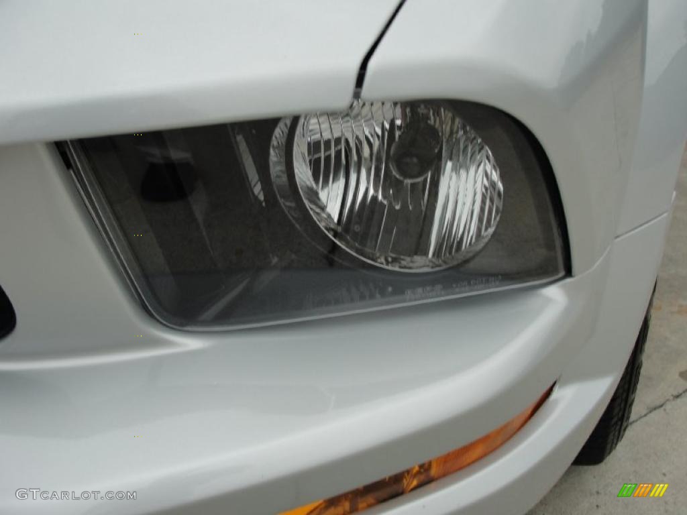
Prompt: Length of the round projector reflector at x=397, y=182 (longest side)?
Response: 19.3 cm

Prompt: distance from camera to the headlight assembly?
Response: 86.6 cm

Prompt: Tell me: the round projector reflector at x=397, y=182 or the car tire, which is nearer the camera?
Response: The round projector reflector

